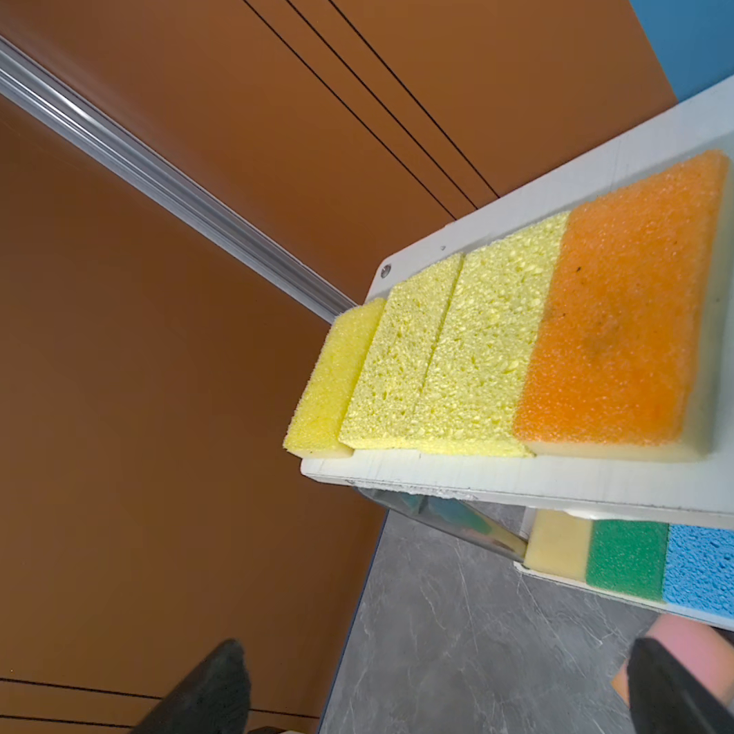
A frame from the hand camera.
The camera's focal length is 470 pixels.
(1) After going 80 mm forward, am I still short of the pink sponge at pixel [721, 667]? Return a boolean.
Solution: True
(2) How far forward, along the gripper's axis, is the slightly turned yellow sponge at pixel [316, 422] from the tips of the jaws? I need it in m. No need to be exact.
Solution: ~0.23 m
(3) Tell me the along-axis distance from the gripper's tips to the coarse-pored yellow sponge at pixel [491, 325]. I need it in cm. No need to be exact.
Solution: ~17 cm
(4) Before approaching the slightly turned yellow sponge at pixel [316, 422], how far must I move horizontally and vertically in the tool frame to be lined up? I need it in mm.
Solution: Left 82 mm, down 77 mm
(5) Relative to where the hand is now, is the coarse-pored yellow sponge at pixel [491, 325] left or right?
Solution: Right
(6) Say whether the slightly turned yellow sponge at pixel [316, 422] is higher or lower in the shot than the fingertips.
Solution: Higher
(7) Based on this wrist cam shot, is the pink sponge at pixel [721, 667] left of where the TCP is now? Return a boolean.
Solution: False
